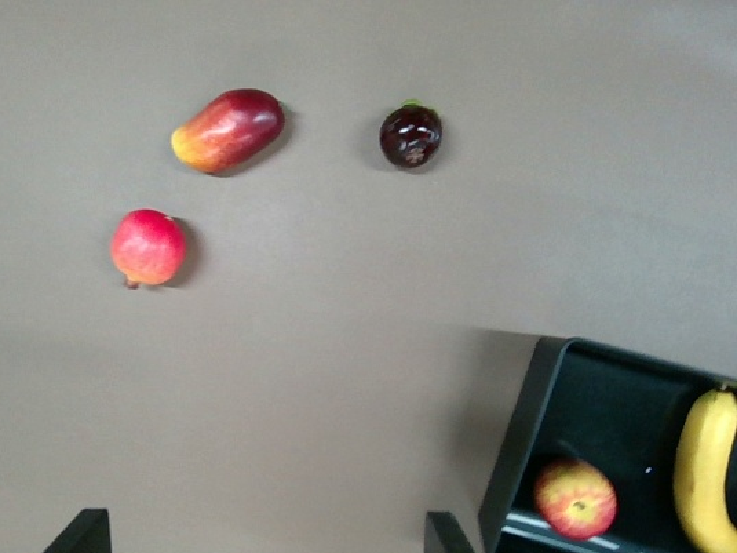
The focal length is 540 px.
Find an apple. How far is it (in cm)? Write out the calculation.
Position in the image: (576, 499)
Opposite edges: (550, 524), (601, 472)
Apparent size = √((601 - 550)² + (524 - 472)²) = 73 px
Physical size ≈ 7.1 cm
Distance = focal length · physical size / apparent size = 540 · 7.1 / 73 = 52.5 cm
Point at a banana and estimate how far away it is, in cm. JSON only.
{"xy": [711, 424], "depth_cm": 51.1}
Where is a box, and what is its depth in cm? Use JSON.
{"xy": [604, 406], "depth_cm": 56.2}
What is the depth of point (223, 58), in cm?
57.8
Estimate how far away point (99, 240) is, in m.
0.62
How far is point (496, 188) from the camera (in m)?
0.55
